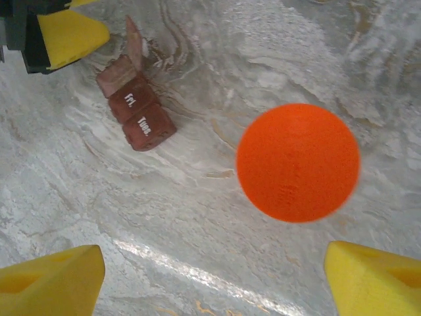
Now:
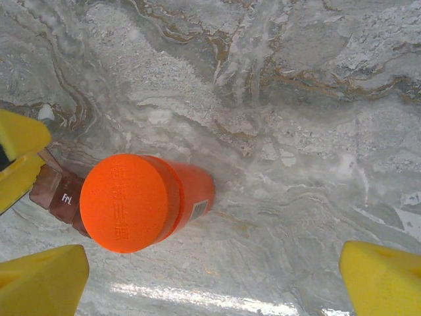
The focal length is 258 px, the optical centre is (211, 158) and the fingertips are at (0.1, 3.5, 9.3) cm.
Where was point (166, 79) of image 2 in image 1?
[288, 40]
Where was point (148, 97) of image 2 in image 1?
[263, 55]
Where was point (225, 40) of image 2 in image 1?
[371, 10]
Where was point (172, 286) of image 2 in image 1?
[244, 263]
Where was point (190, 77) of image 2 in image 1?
[318, 44]
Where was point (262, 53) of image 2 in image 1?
[414, 34]
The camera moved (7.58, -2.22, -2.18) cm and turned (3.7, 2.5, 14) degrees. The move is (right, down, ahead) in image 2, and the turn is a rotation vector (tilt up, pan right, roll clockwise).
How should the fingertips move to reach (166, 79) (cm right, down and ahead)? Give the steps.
In image 1: (288, 40)
Lens distortion: small
With the camera's turn undone = (288, 40) rotated by (-3.7, -2.5, -14) degrees = (246, 47)
Disparity in x = 246 − 166 = 80 px
Pixels from centre = 246 − 211 = 35 px
Depth = (focal length × move right − pixels from centre × move ahead) / disparity = (258 × 7.58 − 35 × (-2.18)) / 80 = (1955.64 − (-76.3)) / 80 = 2031.94 / 80 = 25.4 cm
Right of the camera = (x − centre x) × depth / focal length = (166 − 211) × 25.4 / 258 = -4.4 cm
Down from the camera = (y − centre y) × depth / focal length = (79 − 158) × 25.4 / 258 = -7.8 cm
From the fingertips = (right, down, depth) − fingertips = (-4.4, -7.8, 25.4) − (0.1, 3.5, 9.3) = (-4.5, -11.3, 16.1) cm
Between the fingers? no
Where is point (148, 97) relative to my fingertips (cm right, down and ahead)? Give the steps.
In image 1: (263, 55)
Lens distortion: small
With the camera's turn undone = (263, 55) rotated by (-3.7, -2.5, -14) degrees = (227, 66)
Disparity in x = 227 − 148 = 79 px
Pixels from centre = 227 − 211 = 16 px
Depth = (focal length × move right − pixels from centre × move ahead) / disparity = (258 × 7.58 − 16 × (-2.18)) / 79 = (1955.64 − (-34.88)) / 79 = 1990.52 / 79 = 25.2 cm
Right of the camera = (x − centre x) × depth / focal length = (148 − 211) × 25.2 / 258 = -6.2 cm
Down from the camera = (y − centre y) × depth / focal length = (97 − 158) × 25.2 / 258 = -6.0 cm
From the fingertips = (right, down, depth) − fingertips = (-6.2, -6.0, 25.2) − (0.1, 3.5, 9.3) = (-6.3, -9.5, 15.9) cm
Between the fingers? no
